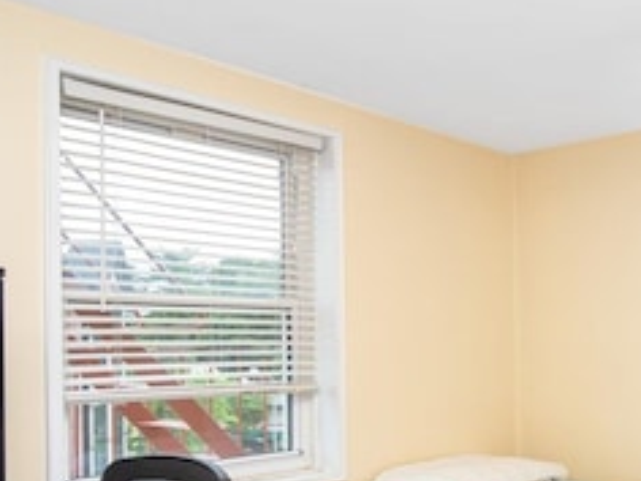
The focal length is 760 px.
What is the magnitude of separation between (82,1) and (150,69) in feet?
1.17

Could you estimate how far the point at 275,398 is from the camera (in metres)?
3.58

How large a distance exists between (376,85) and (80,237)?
132 cm

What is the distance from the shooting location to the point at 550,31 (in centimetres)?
274

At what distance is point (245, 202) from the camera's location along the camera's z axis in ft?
11.6

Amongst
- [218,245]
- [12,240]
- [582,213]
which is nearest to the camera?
[12,240]

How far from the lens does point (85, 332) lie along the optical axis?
10.0 ft

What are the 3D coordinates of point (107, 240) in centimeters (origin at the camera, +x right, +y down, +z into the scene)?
(-73, 3, 313)

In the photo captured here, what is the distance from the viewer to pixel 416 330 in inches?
151

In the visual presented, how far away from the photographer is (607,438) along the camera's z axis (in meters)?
3.74

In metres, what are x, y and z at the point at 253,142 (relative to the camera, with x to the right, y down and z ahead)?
(-0.24, -0.40, 3.58)

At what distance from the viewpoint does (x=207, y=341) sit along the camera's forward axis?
3.34m

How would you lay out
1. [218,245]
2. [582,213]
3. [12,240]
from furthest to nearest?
[582,213] → [218,245] → [12,240]

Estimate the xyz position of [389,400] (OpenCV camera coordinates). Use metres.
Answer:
(0.34, 0.78, 3.69)

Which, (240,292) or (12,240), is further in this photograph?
(240,292)

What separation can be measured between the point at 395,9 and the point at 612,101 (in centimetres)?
127

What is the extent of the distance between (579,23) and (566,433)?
229cm

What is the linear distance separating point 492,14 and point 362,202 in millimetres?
1270

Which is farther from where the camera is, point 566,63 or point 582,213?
point 582,213

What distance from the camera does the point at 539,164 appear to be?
4330mm

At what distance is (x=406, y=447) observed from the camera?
371 cm

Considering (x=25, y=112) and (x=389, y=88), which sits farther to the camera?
(x=389, y=88)

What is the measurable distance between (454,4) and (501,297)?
206cm
